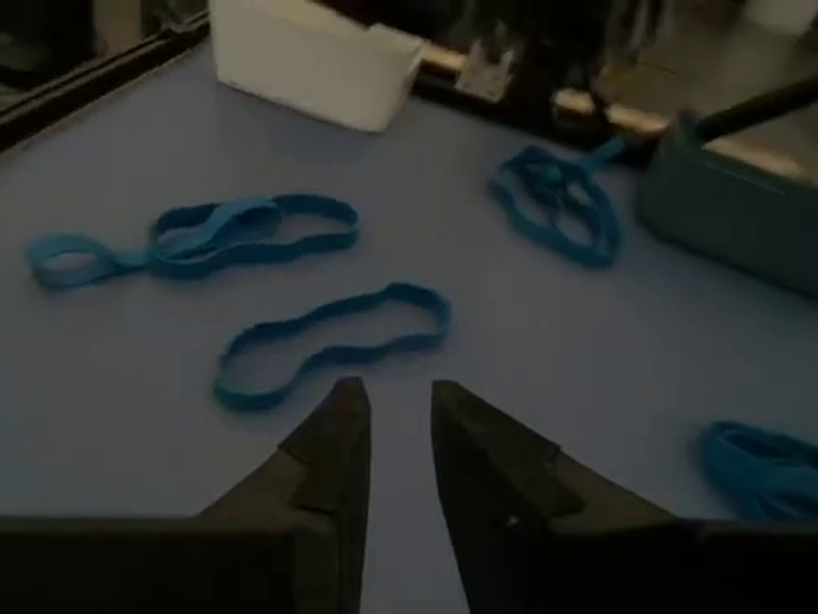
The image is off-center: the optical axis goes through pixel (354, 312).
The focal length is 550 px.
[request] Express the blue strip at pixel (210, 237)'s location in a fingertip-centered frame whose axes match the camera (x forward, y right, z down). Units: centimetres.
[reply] (24.0, -10.1, -6.6)
